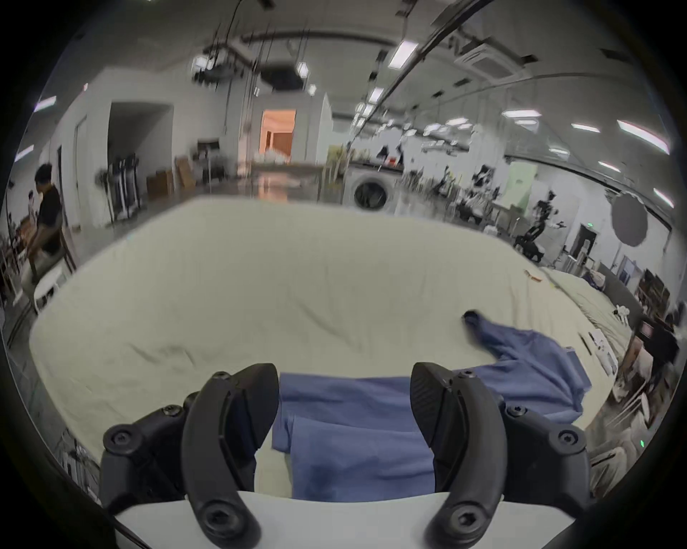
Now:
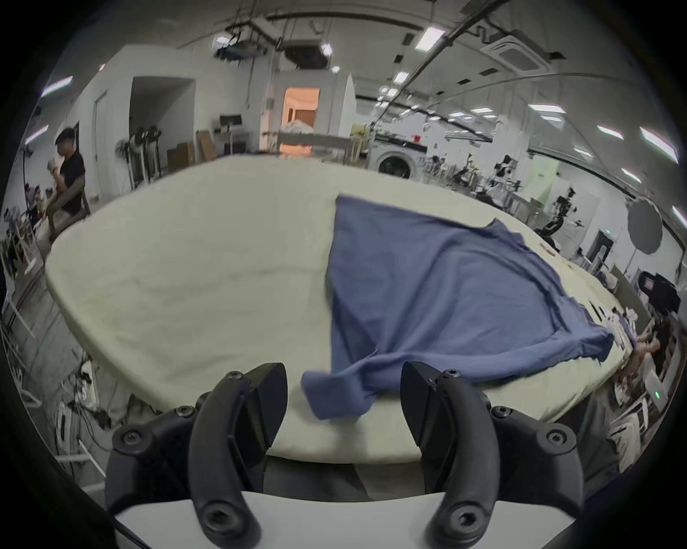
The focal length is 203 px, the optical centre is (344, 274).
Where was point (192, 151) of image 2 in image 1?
[171, 178]
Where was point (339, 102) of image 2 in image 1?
[315, 122]
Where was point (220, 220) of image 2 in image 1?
[171, 325]
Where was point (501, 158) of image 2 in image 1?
[479, 169]
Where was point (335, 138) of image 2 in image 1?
[311, 167]
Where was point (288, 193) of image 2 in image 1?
[243, 269]
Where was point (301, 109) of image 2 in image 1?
[279, 131]
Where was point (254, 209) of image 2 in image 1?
[205, 305]
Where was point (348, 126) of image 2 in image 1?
[325, 147]
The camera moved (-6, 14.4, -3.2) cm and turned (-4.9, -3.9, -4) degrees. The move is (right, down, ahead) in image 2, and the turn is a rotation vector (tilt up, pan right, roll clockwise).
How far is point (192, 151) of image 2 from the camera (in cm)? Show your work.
Same point in image 1: (171, 178)
Lens distortion: too large to triangulate
Depth by eye ≈ 345.9 cm
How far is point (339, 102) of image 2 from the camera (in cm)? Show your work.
Same point in image 1: (315, 122)
Lens distortion: too large to triangulate
Depth by eye ≈ 495.7 cm
